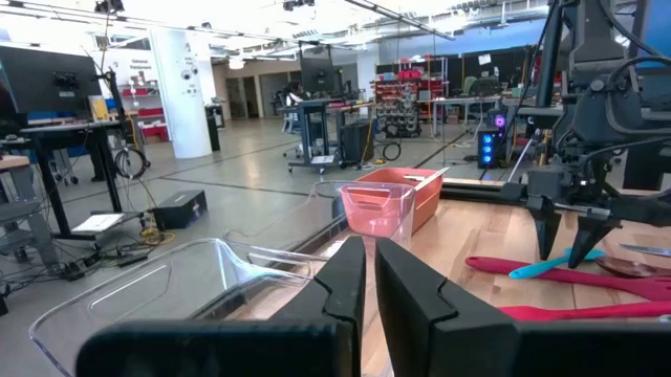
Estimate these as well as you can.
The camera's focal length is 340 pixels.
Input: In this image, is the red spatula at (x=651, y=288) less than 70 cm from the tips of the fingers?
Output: yes
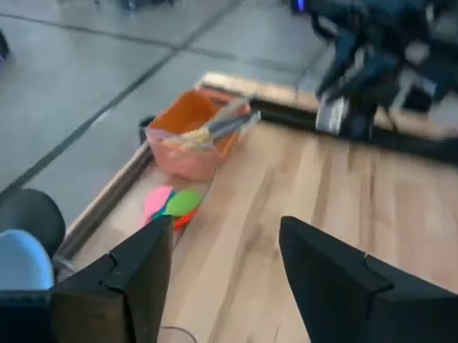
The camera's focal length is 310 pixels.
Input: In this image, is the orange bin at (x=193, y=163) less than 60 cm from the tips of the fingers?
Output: yes
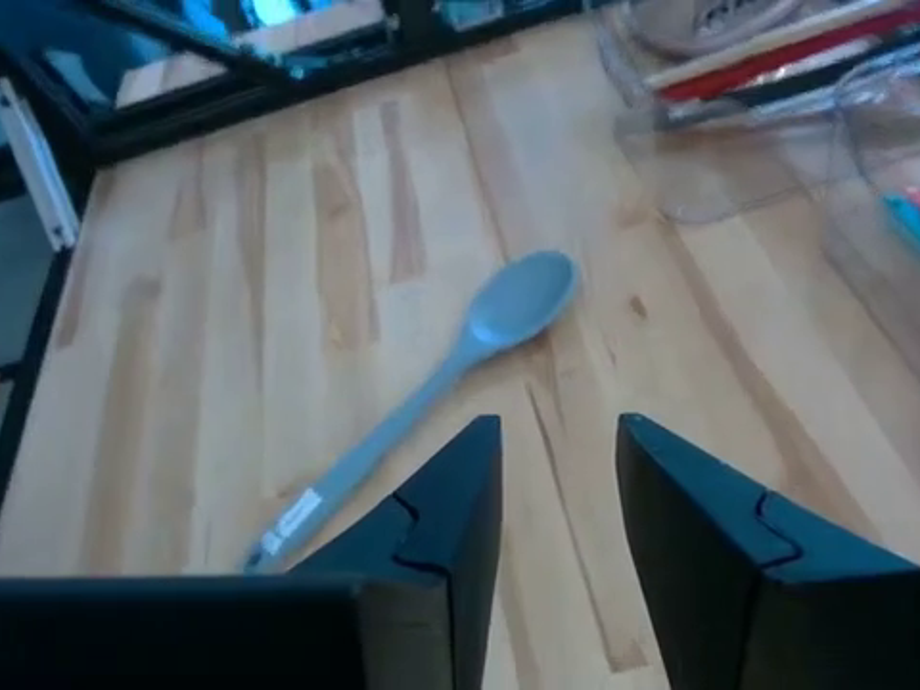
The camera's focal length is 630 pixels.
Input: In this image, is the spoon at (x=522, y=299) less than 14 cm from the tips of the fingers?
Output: no
